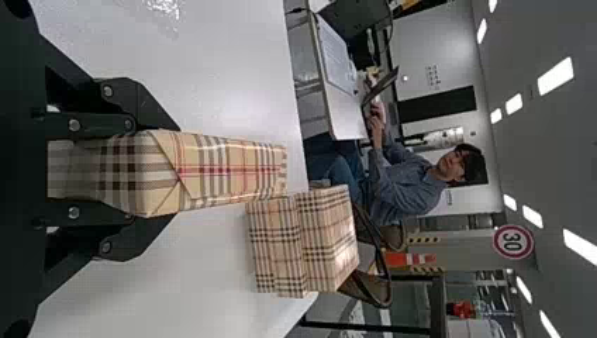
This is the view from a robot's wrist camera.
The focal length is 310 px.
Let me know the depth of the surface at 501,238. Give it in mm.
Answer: 3985 mm
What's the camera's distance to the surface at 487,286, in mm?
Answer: 9140 mm
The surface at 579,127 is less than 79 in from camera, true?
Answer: no
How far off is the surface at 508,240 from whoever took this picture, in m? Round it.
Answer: 3.97 m
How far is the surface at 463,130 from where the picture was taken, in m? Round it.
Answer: 9.25 m
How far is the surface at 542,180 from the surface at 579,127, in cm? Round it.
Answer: 187 cm
